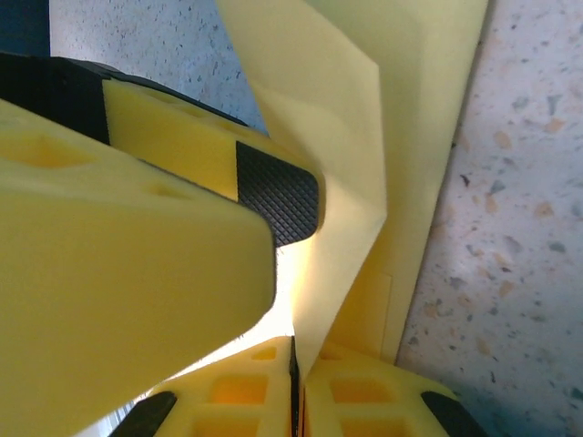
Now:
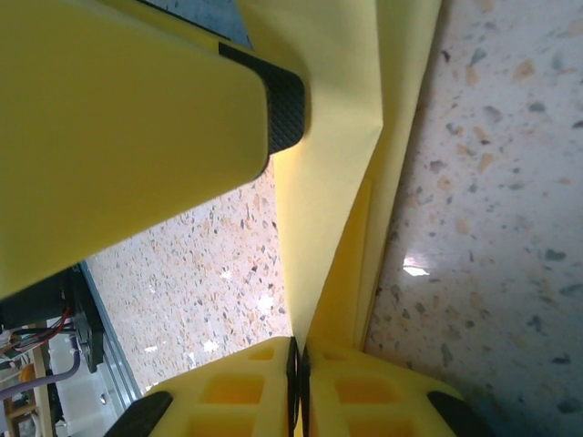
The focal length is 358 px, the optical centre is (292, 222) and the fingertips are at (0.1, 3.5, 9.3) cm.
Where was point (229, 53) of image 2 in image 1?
[246, 153]
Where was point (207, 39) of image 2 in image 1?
[223, 141]
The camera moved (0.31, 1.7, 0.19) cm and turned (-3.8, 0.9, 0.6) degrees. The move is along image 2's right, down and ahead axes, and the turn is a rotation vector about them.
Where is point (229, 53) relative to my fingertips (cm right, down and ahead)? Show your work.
Match in image 1: (246, 153)
Lens distortion: small
With the camera's turn undone = (246, 153) rotated by (3.8, -0.9, -0.6) degrees = (239, 128)
Parallax in y = 128 - 53 = 75 px
Pixels from centre = 128 - 222 = -94 px
Depth = (focal length * move down - pixels from centre * move ahead) / parallax = (358 * 1.7 - (-94) * 0.19) / 75 = (608.6 - (-17.86)) / 75 = 626.46 / 75 = 8.4 cm
Right of the camera = (x - centre x) * depth / focal length = (229 - 292) * 8.4 / 358 = -1.5 cm
Down from the camera = (y - centre y) * depth / focal length = (53 - 222) * 8.4 / 358 = -4.0 cm
From the fingertips = (right, down, depth) - fingertips = (-1.5, -4.0, 8.4) - (0.1, 3.5, 9.3) = (-1.6, -7.5, -0.9) cm
Between the fingers? no
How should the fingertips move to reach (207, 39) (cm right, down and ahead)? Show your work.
Match in image 1: (223, 141)
Lens distortion: small
With the camera's turn undone = (223, 141) rotated by (3.8, -0.9, -0.6) degrees = (215, 116)
Parallax in y = 116 - 39 = 77 px
Pixels from centre = 116 - 222 = -106 px
Depth = (focal length * move down - pixels from centre * move ahead) / parallax = (358 * 1.7 - (-106) * 0.19) / 77 = (608.6 - (-20.14)) / 77 = 628.74 / 77 = 8.2 cm
Right of the camera = (x - centre x) * depth / focal length = (207 - 292) * 8.2 / 358 = -1.9 cm
Down from the camera = (y - centre y) * depth / focal length = (39 - 222) * 8.2 / 358 = -4.2 cm
From the fingertips = (right, down, depth) - fingertips = (-1.9, -4.2, 8.2) - (0.1, 3.5, 9.3) = (-2.0, -7.7, -1.1) cm
Between the fingers? no
